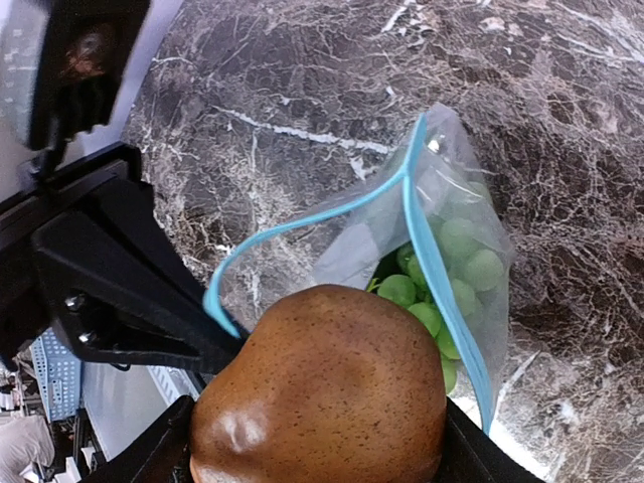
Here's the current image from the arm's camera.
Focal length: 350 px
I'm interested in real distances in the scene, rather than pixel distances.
The spot at (541, 56) lies at a distance from the spot at (32, 102) of about 22.7 centimetres.
The camera's distance to the spot at (505, 60) comes out to 15.9 centimetres.
Behind the spot at (100, 77), at a greater camera distance, sits the spot at (392, 71), by 13.0 centimetres.
The spot at (421, 103) lies at a distance from the spot at (505, 60) of about 6.0 centimetres.
